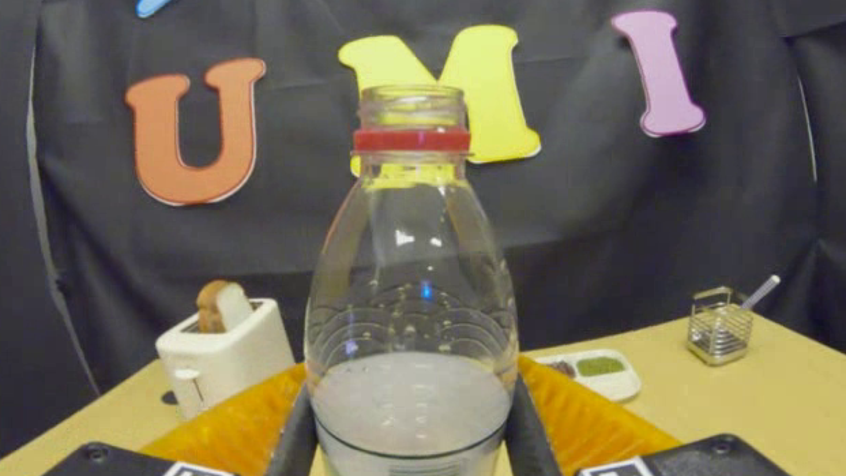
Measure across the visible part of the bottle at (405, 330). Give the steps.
Actual size ≈ 5.4 cm
Edges: (305, 330), (517, 330)
Size in the image = 517 − 305 = 212 px
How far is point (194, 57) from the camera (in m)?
0.816
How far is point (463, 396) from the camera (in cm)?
9.8
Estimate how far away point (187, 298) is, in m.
0.787
